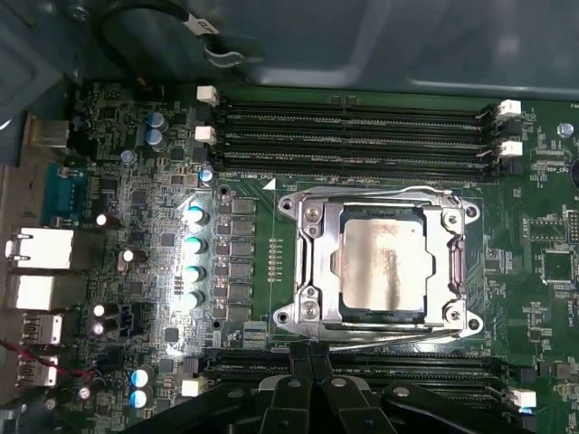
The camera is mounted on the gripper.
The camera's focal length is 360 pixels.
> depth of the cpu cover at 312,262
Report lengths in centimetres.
~17.3 centimetres
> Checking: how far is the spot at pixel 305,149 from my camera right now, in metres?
~0.182 metres
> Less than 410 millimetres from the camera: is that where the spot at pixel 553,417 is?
yes
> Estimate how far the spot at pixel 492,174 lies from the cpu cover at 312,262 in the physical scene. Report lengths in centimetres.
~10.0 centimetres
